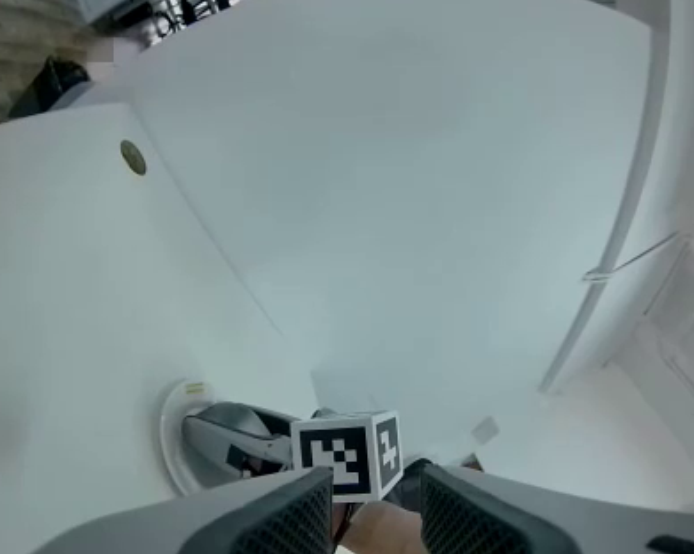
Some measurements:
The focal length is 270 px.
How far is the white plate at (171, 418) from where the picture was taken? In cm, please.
21.9 cm

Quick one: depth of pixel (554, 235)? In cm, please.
78.0 cm

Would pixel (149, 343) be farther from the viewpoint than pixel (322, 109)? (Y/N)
N

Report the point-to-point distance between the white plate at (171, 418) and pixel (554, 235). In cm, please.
108.9 cm

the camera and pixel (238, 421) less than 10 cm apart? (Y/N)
N

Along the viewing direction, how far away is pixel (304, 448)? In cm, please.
19.5 cm

